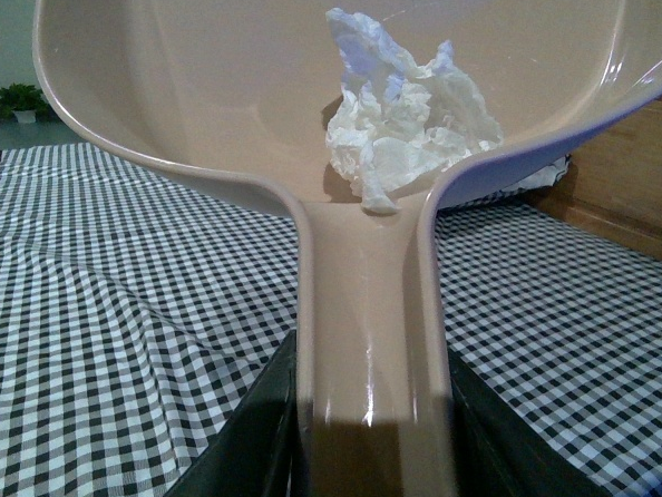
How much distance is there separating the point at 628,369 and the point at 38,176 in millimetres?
1238

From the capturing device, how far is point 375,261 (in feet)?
0.336

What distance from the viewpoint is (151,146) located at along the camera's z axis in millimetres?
167

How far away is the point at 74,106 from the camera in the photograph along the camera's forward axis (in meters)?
0.137

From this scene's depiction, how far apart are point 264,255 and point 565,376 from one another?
472 mm

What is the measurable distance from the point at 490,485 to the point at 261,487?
0.038 m

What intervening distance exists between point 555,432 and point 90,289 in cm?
60.5

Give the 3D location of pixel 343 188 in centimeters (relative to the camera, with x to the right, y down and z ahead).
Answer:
(0.4, -2.0, 14.9)

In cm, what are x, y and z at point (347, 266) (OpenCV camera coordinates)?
(0.4, 0.4, 10.1)

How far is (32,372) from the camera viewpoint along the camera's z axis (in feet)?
1.522

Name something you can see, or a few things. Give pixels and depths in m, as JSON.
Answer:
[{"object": "trash", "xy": [403, 123], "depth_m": 0.133}, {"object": "beige dustpan", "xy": [223, 80], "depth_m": 0.185}]

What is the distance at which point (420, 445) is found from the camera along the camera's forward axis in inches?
3.02

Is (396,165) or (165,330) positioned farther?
(165,330)

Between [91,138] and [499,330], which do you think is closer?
[91,138]

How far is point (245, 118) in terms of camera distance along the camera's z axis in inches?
7.10

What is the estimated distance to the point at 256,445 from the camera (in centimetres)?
6.8

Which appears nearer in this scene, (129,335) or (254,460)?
(254,460)

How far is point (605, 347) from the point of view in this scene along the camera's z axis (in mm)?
566
